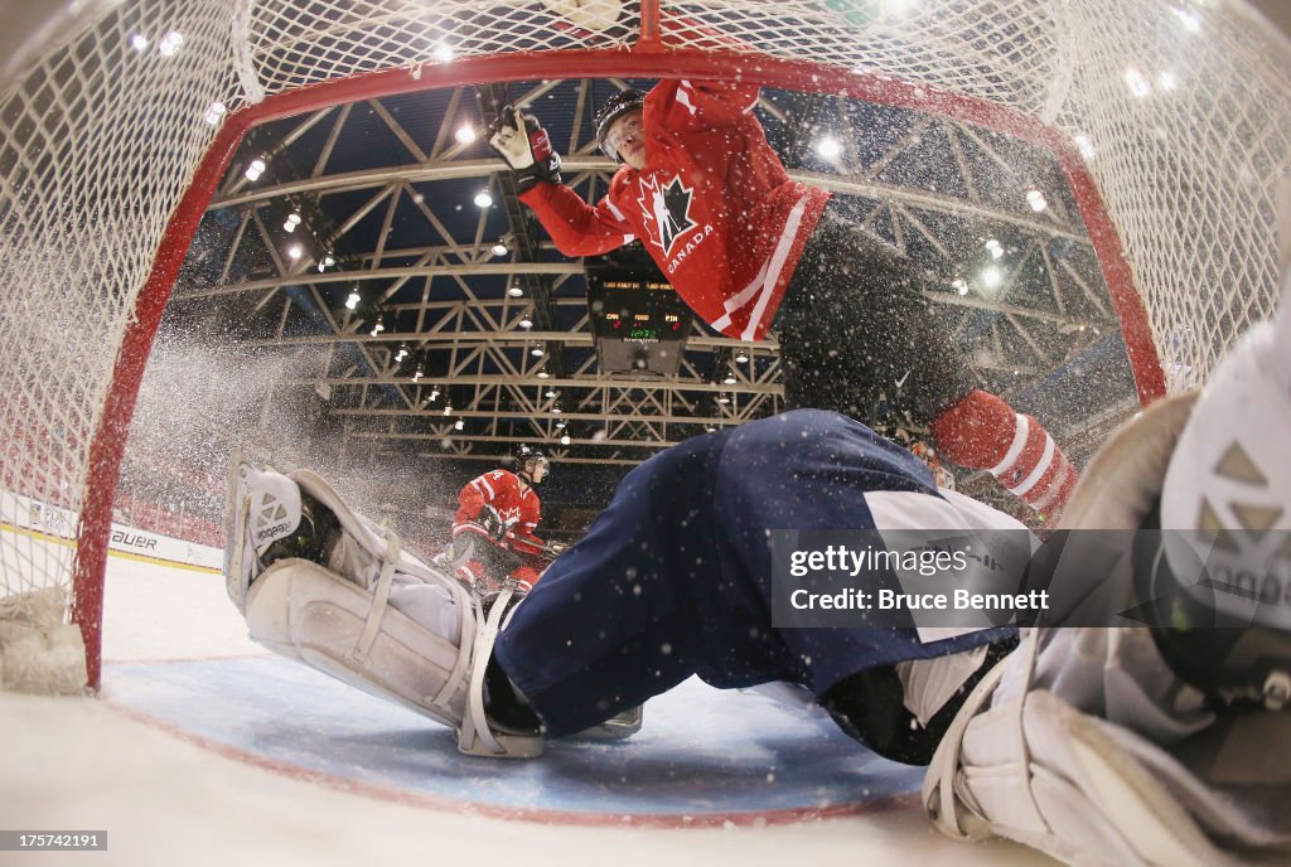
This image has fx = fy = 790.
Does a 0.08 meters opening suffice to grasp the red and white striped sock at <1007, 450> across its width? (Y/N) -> N
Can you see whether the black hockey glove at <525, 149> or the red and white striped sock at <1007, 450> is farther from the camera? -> the black hockey glove
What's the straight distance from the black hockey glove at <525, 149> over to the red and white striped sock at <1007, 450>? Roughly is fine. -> about 57 inches
